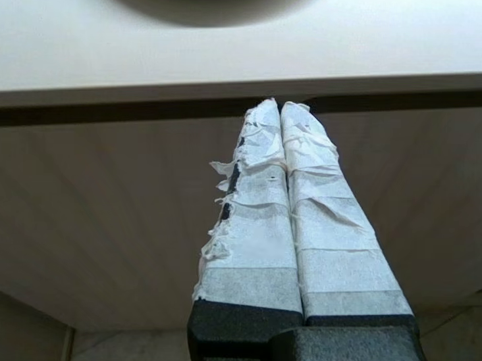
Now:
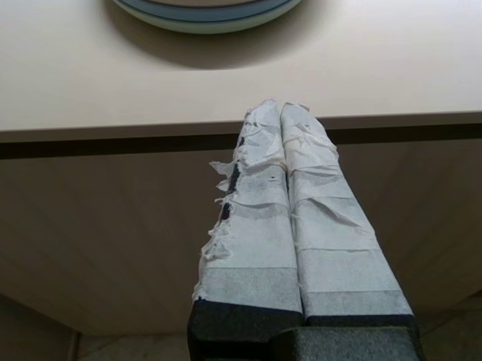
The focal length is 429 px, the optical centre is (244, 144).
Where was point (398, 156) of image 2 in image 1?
[410, 125]
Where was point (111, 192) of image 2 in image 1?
[97, 168]
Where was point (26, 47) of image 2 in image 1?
[2, 5]
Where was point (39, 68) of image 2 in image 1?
[15, 27]
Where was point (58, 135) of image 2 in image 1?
[34, 97]
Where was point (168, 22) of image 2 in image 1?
out of view
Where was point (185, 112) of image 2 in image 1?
[175, 71]
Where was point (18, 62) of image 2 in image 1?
out of view
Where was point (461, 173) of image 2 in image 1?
[479, 147]
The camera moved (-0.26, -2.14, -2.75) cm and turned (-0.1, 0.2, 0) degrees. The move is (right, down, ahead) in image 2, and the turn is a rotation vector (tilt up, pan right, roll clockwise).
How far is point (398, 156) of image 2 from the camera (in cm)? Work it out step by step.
Match in image 1: (410, 125)
Lens distortion: small
Corrected for the turn = (410, 125) rotated by (0.1, -0.2, 0) degrees = (408, 124)
Shift in y = 124 - 156 = -32 px
Pixels from centre = 124 - 144 = -20 px
Depth = (focal length * move down - pixels from centre * move ahead) / shift = (429 * (-2.14) - (-20) * (-2.75)) / (-32) = (-918.06 - 55) / (-32) = -973.06 / (-32) = 30.4 cm
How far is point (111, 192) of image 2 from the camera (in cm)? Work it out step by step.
Match in image 1: (97, 168)
Lens distortion: small
Corrected for the turn = (97, 168) rotated by (0.1, -0.2, 0) degrees = (95, 167)
Shift in y = 167 - 192 = -25 px
Pixels from centre = 167 - 144 = 23 px
Depth = (focal length * move down - pixels from centre * move ahead) / shift = (429 * (-2.14) - 23 * (-2.75)) / (-25) = (-918.06 - (-63.25)) / (-25) = -854.81 / (-25) = 34.2 cm
